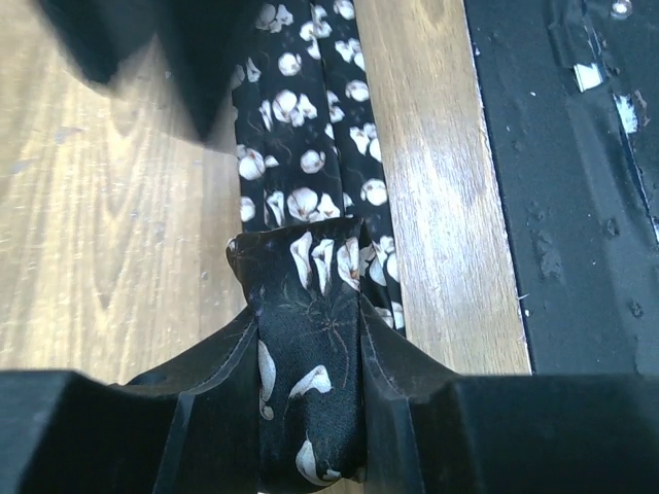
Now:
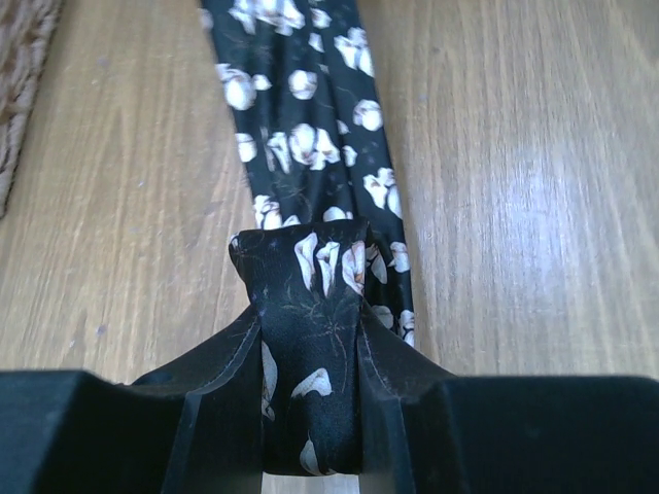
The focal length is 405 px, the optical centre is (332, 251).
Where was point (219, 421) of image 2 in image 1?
on the gripper
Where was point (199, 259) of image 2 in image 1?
[3, 220]
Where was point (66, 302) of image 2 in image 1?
out of view
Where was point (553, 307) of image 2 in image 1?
hidden
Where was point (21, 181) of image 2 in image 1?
out of view
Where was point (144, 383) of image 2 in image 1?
on the gripper
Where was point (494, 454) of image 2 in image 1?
on the gripper
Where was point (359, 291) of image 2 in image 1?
moved
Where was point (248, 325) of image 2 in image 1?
on the gripper
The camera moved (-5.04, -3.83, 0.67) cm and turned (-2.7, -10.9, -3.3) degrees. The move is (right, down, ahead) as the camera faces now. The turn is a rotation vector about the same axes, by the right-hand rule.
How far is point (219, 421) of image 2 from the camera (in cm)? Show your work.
In image 1: it moves with the camera, so can't triangulate
Estimated depth ≈ 6.4 cm
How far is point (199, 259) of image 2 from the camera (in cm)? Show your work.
In image 1: (3, 220)
Lens distortion: small
Without the rotation = (3, 220) rotated by (2.7, 10.9, 3.3) degrees = (116, 191)
Disparity in x = 116 − 199 = -83 px
Pixels from centre = 116 − 332 = -216 px
Depth = (focal length × move right − pixels from centre × move ahead) ÷ disparity = (405 × (-5.04) − (-216) × 0.67) ÷ (-83) = (-2041.2 − (-144.72)) ÷ (-83) = -1896.48 ÷ (-83) = 22.8 cm
